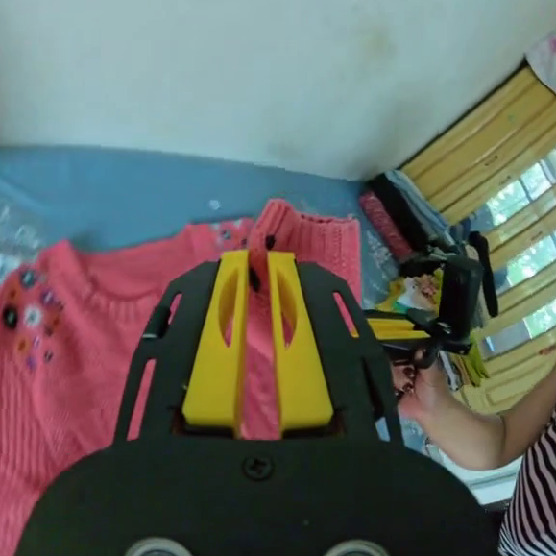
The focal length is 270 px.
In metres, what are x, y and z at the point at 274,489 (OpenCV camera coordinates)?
(0.000, 0.043, 0.045)

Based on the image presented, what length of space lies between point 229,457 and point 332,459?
22 mm

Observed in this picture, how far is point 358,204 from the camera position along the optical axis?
3.408 ft

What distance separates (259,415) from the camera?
30.6cm

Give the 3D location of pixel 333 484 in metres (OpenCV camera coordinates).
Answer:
(0.012, 0.043, 0.046)

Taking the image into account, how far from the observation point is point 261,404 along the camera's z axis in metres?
0.313

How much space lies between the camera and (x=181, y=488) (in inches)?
1.70

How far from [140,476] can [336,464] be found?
0.136 feet

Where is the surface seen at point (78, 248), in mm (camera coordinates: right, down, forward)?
(-236, -33, 265)

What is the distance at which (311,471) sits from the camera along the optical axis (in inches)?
1.92

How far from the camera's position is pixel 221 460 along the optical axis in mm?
49

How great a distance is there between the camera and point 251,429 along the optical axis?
0.292 meters

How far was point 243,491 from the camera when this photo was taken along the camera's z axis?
4.5cm

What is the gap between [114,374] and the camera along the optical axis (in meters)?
0.230

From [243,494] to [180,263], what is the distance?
0.329 metres
